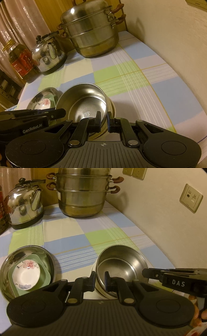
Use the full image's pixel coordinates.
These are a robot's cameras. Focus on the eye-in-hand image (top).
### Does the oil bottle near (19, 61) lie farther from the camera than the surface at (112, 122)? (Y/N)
Y

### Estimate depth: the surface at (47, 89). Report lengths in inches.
approximately 16 in

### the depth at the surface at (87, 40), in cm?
approximately 43 cm

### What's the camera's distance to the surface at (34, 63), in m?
approximately 0.53 m

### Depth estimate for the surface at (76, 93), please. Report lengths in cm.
approximately 20 cm

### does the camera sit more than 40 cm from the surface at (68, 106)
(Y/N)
N

